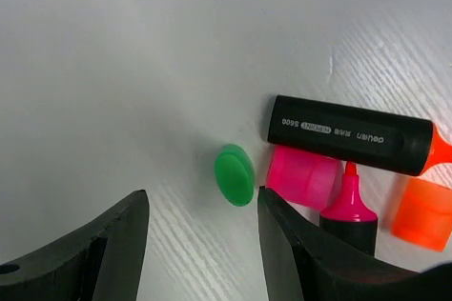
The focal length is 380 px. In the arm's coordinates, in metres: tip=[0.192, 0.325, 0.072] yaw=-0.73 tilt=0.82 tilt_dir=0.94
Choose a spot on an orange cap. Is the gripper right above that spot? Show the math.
Orange cap: at (430, 208)
Where the gripper would land: (214, 181)
Offset right in the picture ≈ 0.103 m
Offset up in the picture ≈ -0.011 m
Picture right, in the arm's axes = (cos(yaw), sin(yaw)) = (cos(-0.73), sin(-0.73)) = (0.745, -0.667)
Picture up, in the arm's axes = (-sin(yaw), cos(yaw)) = (0.667, 0.745)
Move = offset right * picture right + offset up * picture up = 0.103 * (0.745, -0.667) + (-0.011) * (0.667, 0.745) = (0.069, -0.077) m
New position = tip + move = (0.192, 0.325) + (0.069, -0.077) = (0.261, 0.248) m
Distance to move = sqrt(0.069^2 + (-0.077)^2) = 0.103 m
Lined up (within 0.02 m)? 0.103 >= 0.02, so no
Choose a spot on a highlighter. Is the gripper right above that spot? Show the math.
Highlighter: at (405, 145)
Where the gripper would land: (214, 181)
Offset right in the picture ≈ 0.089 m
Offset up in the picture ≈ 0.018 m
Picture right, in the arm's axes = (cos(yaw), sin(yaw)) = (cos(-0.73), sin(-0.73)) = (0.745, -0.667)
Picture up, in the arm's axes = (-sin(yaw), cos(yaw)) = (0.667, 0.745)
Move = offset right * picture right + offset up * picture up = 0.089 * (0.745, -0.667) + 0.018 * (0.667, 0.745) = (0.078, -0.046) m
New position = tip + move = (0.192, 0.325) + (0.078, -0.046) = (0.270, 0.279) m
Distance to move = sqrt(0.078^2 + (-0.046)^2) = 0.091 m
Lined up (within 0.02 m)? 0.091 >= 0.02, so no
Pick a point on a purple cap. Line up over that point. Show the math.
Purple cap: at (303, 176)
Where the gripper would land: (214, 181)
Offset right in the picture ≈ 0.044 m
Offset up in the picture ≈ 0.003 m
Picture right, in the arm's axes = (cos(yaw), sin(yaw)) = (cos(-0.73), sin(-0.73)) = (0.745, -0.667)
Picture up, in the arm's axes = (-sin(yaw), cos(yaw)) = (0.667, 0.745)
Move = offset right * picture right + offset up * picture up = 0.044 * (0.745, -0.667) + 0.003 * (0.667, 0.745) = (0.035, -0.027) m
New position = tip + move = (0.192, 0.325) + (0.035, -0.027) = (0.227, 0.298) m
Distance to move = sqrt(0.035^2 + (-0.027)^2) = 0.044 m
Already lined up (within 0.02 m)? 0.044 >= 0.02, so no
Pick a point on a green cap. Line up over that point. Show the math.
Green cap: at (234, 169)
Where the gripper would land: (214, 181)
Offset right in the picture ≈ 0.010 m
Offset up in the picture ≈ 0.007 m
Picture right, in the arm's axes = (cos(yaw), sin(yaw)) = (cos(-0.73), sin(-0.73)) = (0.745, -0.667)
Picture up, in the arm's axes = (-sin(yaw), cos(yaw)) = (0.667, 0.745)
Move = offset right * picture right + offset up * picture up = 0.010 * (0.745, -0.667) + 0.007 * (0.667, 0.745) = (0.012, -0.001) m
New position = tip + move = (0.192, 0.325) + (0.012, -0.001) = (0.204, 0.324) m
Distance to move = sqrt(0.012^2 + (-0.001)^2) = 0.012 m
Already lined up (within 0.02 m)? 0.012 < 0.02, so yes
